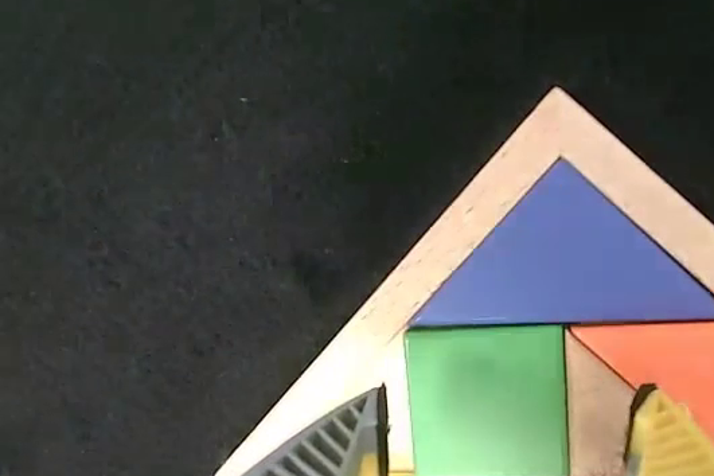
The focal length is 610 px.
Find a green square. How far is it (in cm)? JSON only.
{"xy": [487, 401], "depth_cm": 14.4}
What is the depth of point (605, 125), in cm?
13.3
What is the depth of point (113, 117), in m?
0.145
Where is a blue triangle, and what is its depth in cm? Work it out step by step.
Location: (572, 253)
Edge pixels: (567, 161), (570, 323)
Apparent size = sqrt((570 - 567)^2 + (323 - 161)^2) = 162 px
Real size: about 3.5 cm
Depth = focal length * real size / apparent size = 610 * 3.5 / 162 = 13.2 cm
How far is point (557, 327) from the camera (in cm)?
13.8
